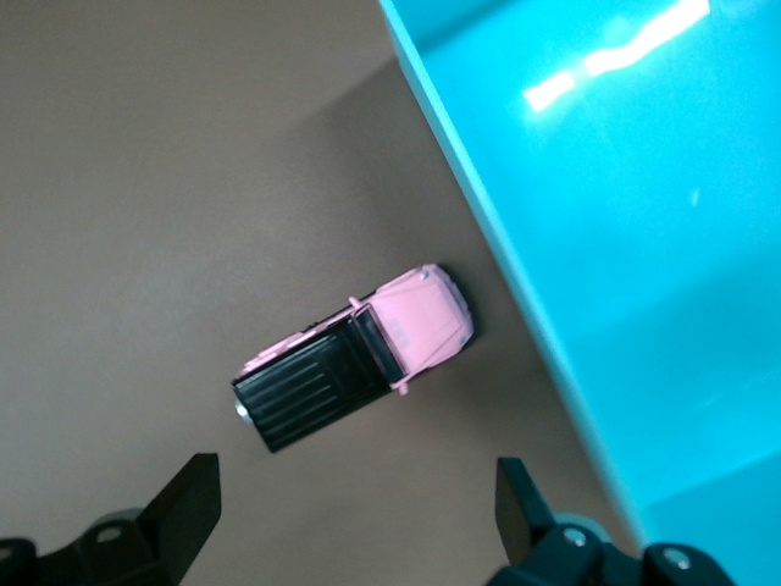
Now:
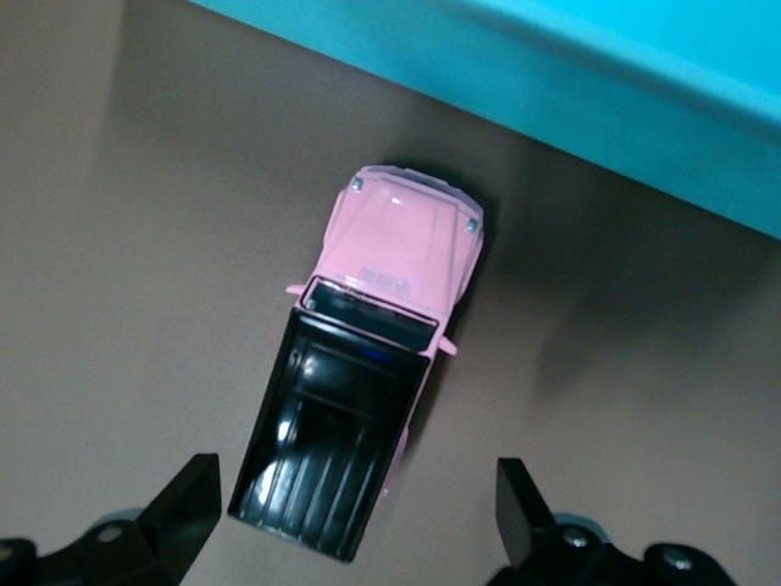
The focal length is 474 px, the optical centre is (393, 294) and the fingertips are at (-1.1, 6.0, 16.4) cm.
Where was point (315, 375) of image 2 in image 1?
[331, 351]
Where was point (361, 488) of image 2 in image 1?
[310, 423]
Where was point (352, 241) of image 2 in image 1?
[399, 300]
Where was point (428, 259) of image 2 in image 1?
[428, 340]
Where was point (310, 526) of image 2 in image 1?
[267, 422]
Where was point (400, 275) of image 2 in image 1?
[409, 335]
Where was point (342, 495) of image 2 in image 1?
[298, 419]
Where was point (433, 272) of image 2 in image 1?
[426, 347]
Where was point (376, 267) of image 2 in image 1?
[401, 323]
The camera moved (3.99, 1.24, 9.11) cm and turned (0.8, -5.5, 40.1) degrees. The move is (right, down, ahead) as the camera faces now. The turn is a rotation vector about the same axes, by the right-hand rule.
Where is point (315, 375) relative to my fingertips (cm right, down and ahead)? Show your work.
Same point in image 1: (331, 351)
Lens distortion: small
Without the rotation = (331, 351) rotated by (-0.8, 5.5, -40.1) degrees = (426, 368)
Parallax in x = 426 - 315 = 111 px
Pixels from centre = 426 - 393 = 33 px
Depth = (focal length × move right - pixels from centre × move ahead) / parallax = (474 × 3.99 - 33 × 9.11) / 111 = (1891.26 - 300.63) / 111 = 1590.63 / 111 = 14.3 cm
Right of the camera = (x - centre x) × depth / focal length = (315 - 393) × 14.3 / 474 = -2.4 cm
Down from the camera = (y - centre y) × depth / focal length = (375 - 294) × 14.3 / 474 = 2.4 cm
Offset = (right, down, depth) - fingertips = (-2.4, 2.4, 14.3) - (-1.1, 6.0, 16.4) = (-1.3, -3.6, -2.1) cm
Would the fingertips close on that exact spot? no
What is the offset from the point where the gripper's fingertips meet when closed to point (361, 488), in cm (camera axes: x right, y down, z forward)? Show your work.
Same point in image 1: (310, 423)
Lens distortion: small
Without the rotation = (310, 423) rotated by (-0.8, 5.5, -40.1) degrees = (457, 437)
Parallax in x = 457 - 361 = 96 px
Pixels from centre = 457 - 393 = 64 px
Depth = (focal length × move right - pixels from centre × move ahead) / parallax = (474 × 3.99 - 64 × 9.11) / 96 = (1891.26 - 583.04) / 96 = 1308.22 / 96 = 13.6 cm
Right of the camera = (x - centre x) × depth / focal length = (361 - 393) × 13.6 / 474 = -0.9 cm
Down from the camera = (y - centre y) × depth / focal length = (488 - 294) × 13.6 / 474 = 5.6 cm
Offset = (right, down, depth) - fingertips = (-0.9, 5.6, 13.6) - (-1.1, 6.0, 16.4) = (0.2, -0.4, -2.8) cm
Would the fingertips close on that exact spot? maybe
